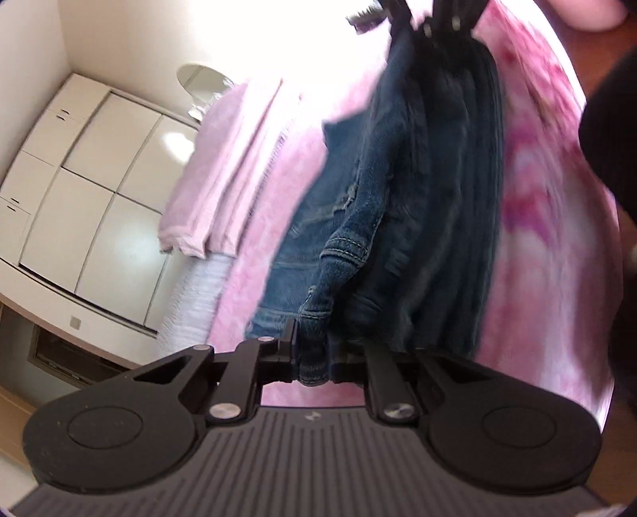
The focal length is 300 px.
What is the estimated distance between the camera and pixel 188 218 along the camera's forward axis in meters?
0.80

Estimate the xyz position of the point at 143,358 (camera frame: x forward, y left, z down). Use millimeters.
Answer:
(1585, 1126, 611)

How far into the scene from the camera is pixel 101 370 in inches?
69.58

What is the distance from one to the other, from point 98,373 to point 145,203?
1.43m

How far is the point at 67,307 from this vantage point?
1398 mm

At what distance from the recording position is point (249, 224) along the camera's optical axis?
84.8 centimetres

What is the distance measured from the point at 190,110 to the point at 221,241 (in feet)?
5.63

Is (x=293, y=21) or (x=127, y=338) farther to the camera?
(x=127, y=338)

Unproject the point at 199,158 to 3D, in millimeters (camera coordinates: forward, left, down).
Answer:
(929, 417, -370)

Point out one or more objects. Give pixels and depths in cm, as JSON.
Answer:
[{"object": "pink bedspread", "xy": [529, 191], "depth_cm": 14.9}]

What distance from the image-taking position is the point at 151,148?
1.86 meters

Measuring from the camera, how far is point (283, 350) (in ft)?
0.34

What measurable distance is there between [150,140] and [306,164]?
1.93 metres

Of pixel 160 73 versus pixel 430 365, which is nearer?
pixel 430 365

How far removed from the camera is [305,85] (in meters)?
1.03

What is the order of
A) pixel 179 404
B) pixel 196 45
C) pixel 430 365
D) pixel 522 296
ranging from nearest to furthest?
pixel 179 404 → pixel 430 365 → pixel 522 296 → pixel 196 45

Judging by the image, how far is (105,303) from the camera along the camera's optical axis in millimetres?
1571

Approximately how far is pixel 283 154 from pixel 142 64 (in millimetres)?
1696
